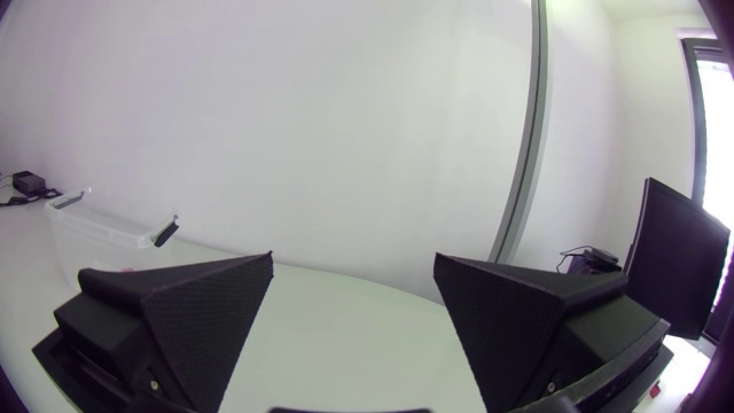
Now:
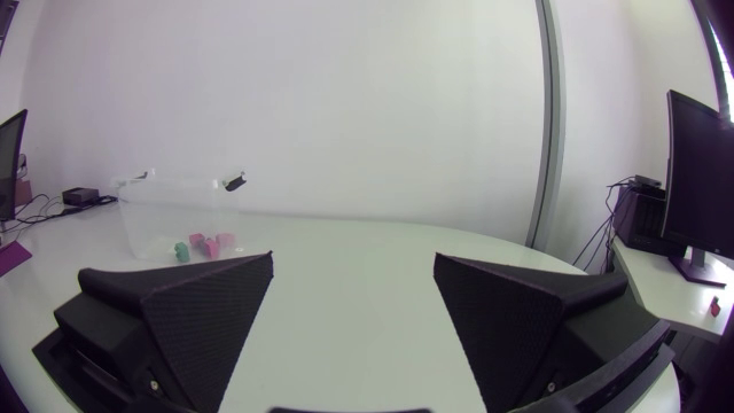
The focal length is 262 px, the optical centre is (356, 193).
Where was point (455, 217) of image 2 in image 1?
[400, 271]
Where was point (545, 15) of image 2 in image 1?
[540, 78]
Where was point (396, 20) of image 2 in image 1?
[375, 53]
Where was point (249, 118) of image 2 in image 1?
[197, 139]
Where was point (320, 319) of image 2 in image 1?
[247, 396]
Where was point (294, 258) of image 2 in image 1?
hidden
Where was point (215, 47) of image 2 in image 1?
[176, 50]
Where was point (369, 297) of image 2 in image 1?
[298, 375]
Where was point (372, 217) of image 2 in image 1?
[313, 263]
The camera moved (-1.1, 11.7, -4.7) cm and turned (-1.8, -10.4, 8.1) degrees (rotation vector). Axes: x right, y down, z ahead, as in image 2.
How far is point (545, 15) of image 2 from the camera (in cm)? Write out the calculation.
Match in image 1: (540, 78)
Lens distortion: too large to triangulate
Estimated depth ≈ 47.0 cm
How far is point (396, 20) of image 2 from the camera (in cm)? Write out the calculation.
Match in image 1: (375, 53)
Lens distortion: too large to triangulate
Estimated depth ≈ 68.9 cm
